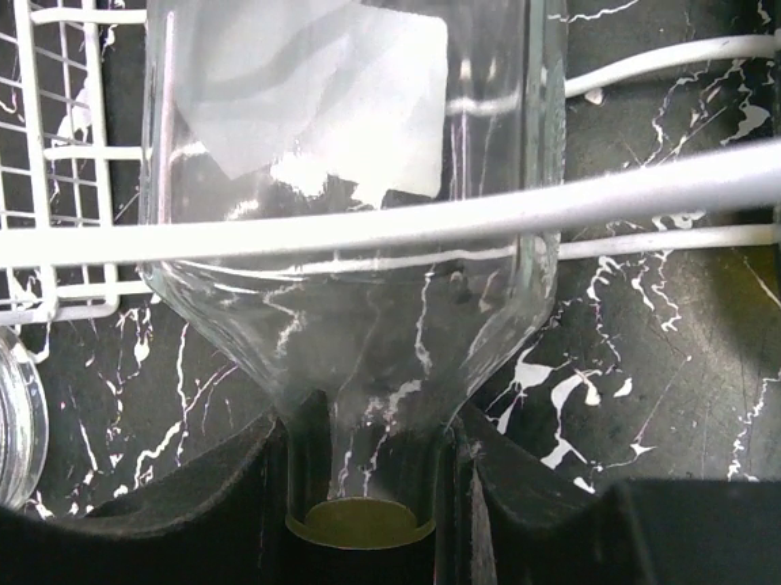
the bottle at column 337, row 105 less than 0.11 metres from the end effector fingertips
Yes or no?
Yes.
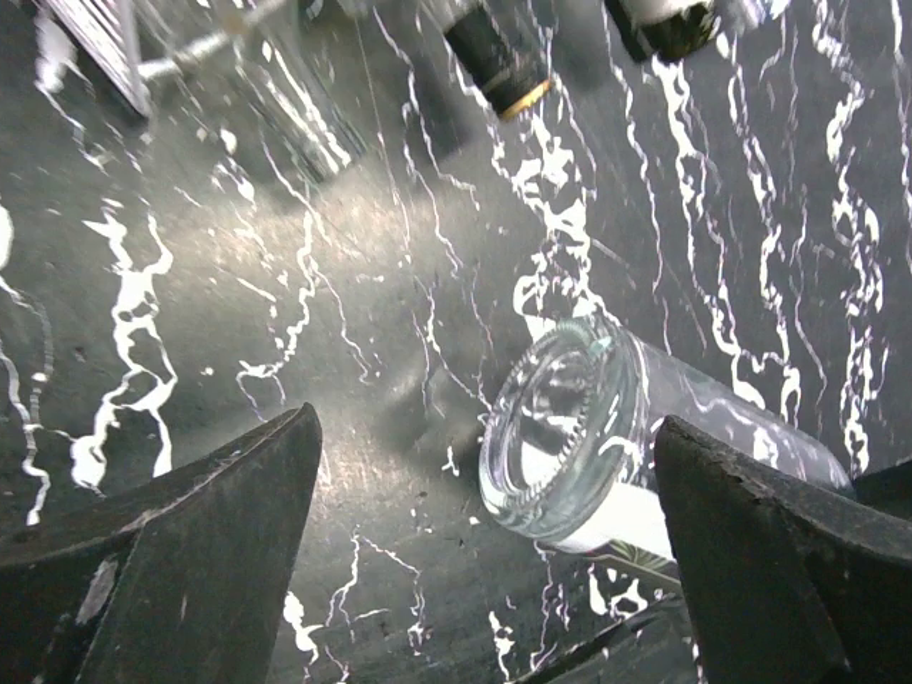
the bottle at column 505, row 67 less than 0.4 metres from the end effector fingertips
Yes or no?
Yes.
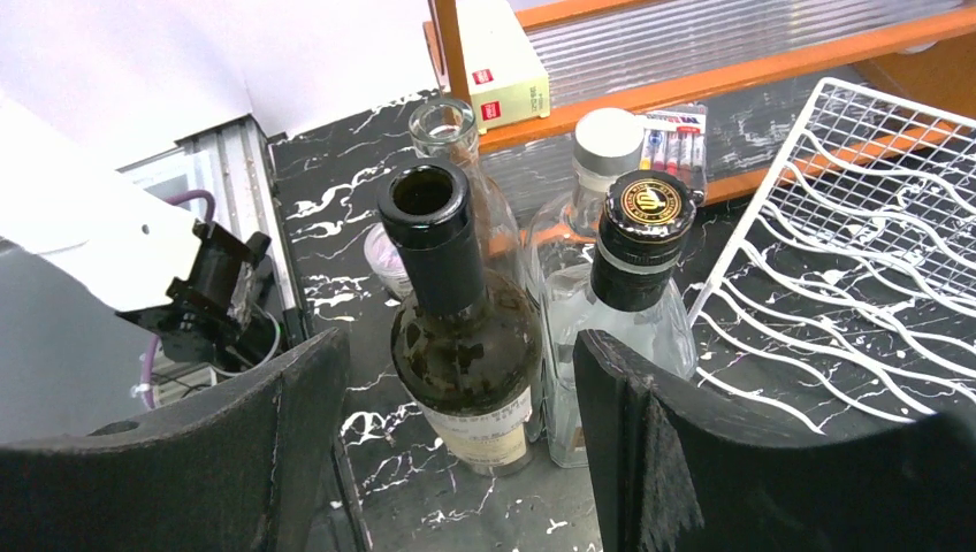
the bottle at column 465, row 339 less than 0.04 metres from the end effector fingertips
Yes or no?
No.
